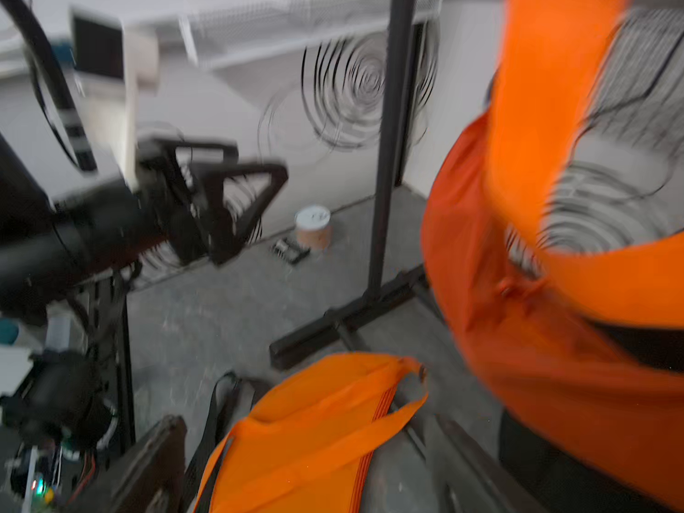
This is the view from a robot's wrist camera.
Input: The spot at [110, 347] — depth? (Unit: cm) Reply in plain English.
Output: From the lens, the spot at [110, 347] is about 49.0 cm away.
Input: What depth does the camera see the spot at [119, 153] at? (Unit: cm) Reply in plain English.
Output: The z-distance from the camera to the spot at [119, 153] is 18.5 cm.
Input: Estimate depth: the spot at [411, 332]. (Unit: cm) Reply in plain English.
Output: In camera coordinates, the spot at [411, 332] has a depth of 53.1 cm.
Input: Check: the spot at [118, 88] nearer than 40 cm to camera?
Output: yes
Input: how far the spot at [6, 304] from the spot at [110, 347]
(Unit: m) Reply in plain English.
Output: The spot at [110, 347] lies at a distance from the spot at [6, 304] of about 0.398 m.
